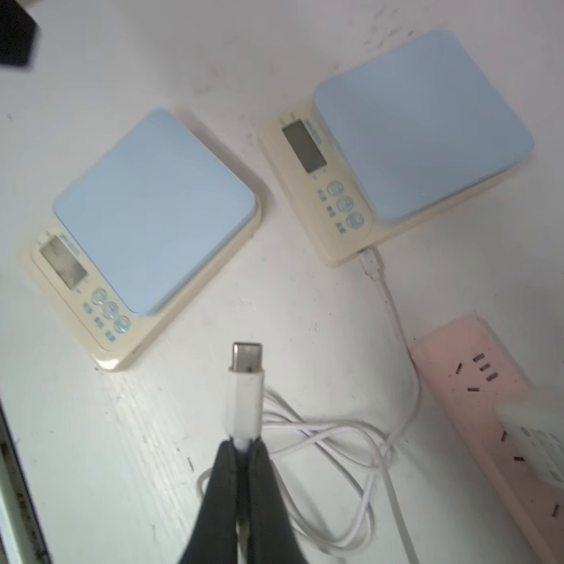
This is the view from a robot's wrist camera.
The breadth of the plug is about 0.011 m.
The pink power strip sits 0.203 m from the camera.
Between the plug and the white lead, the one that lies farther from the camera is the white lead.
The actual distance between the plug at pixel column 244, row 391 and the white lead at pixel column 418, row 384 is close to 0.190 m.
